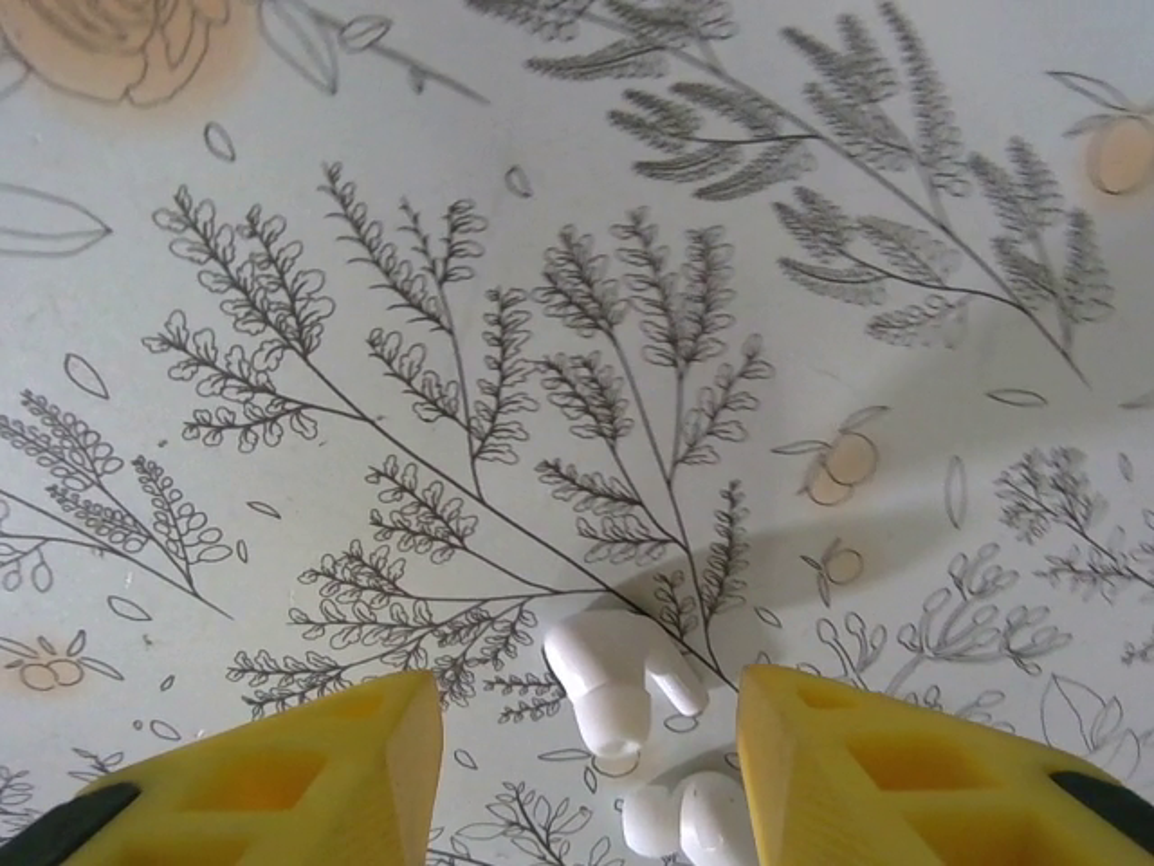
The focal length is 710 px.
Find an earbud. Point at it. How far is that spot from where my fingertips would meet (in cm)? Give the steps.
Where the fingertips would meet: pixel (591, 700), depth ≈ 9.3 cm
Earbud: pixel (603, 654), depth ≈ 11.6 cm
Ahead = object depth − fingertip depth = 11.6 − 9.3 = 2.3 cm
Right of the fingertips ≈ 0.2 cm
Down from the fingertips ≈ 0.1 cm
Distance = √(ahead² + right² + down²) = √(2.3² + 0.2² + 0.1²) = 2.3 cm
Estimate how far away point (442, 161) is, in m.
0.092
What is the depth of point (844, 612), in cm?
12.7
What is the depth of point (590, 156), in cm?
9.5
